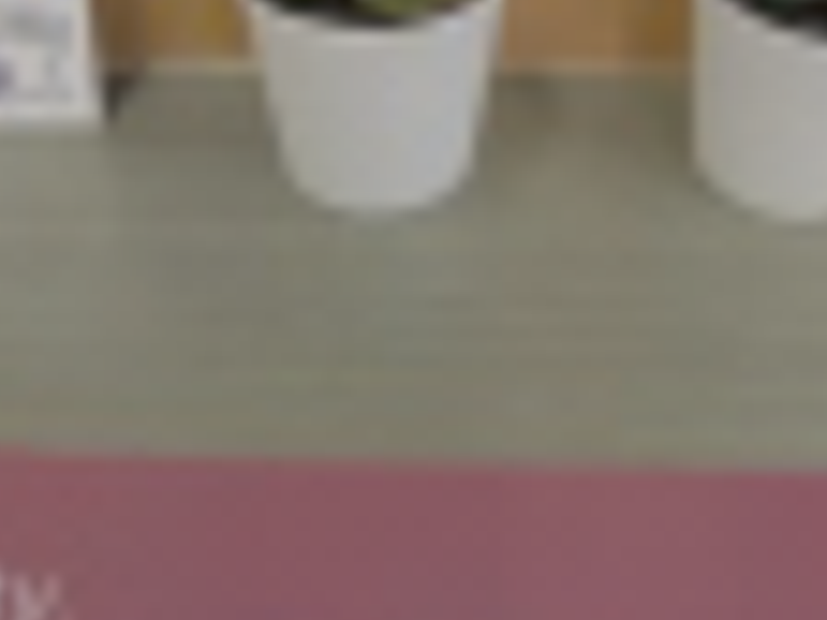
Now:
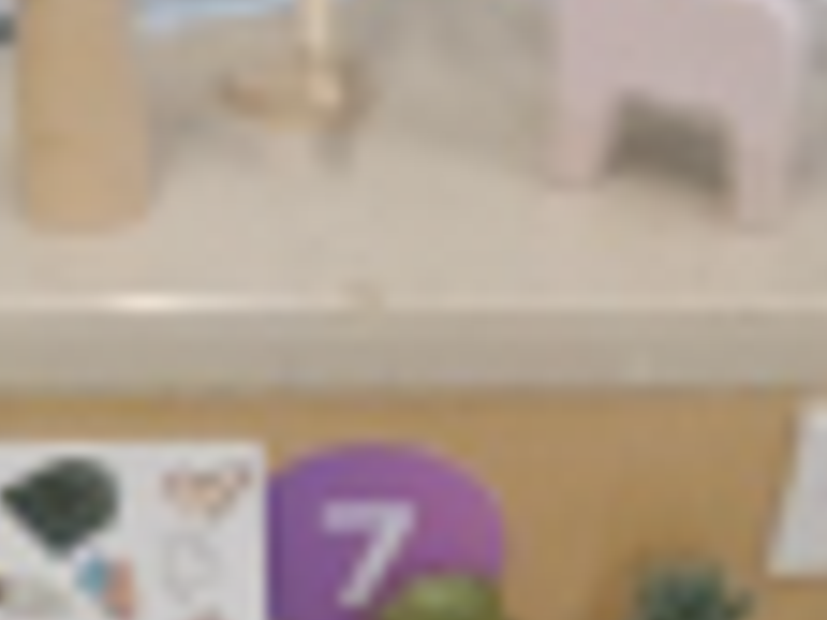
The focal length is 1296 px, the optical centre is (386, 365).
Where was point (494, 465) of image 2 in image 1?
out of view
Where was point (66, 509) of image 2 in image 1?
out of view
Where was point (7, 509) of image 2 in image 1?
out of view
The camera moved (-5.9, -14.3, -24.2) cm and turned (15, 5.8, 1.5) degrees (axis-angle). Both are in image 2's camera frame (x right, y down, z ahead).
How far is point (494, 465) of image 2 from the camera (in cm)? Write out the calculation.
Match in image 1: out of view, so can't triangulate
Depth by eye ≈ 53.2 cm
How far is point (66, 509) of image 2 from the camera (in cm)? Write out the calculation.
Match in image 1: out of view, so can't triangulate
Depth by eye ≈ 52.7 cm
